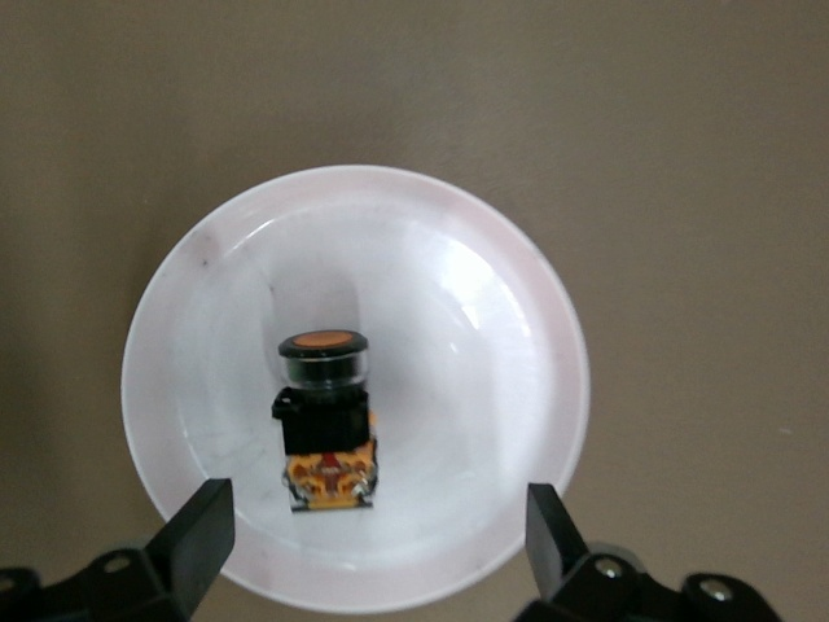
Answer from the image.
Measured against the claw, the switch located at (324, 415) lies left.
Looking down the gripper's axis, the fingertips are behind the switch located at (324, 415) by 2.2 cm.
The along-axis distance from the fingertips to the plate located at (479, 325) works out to 4.6 cm.
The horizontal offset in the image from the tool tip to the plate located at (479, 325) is 3.6 cm to the right.
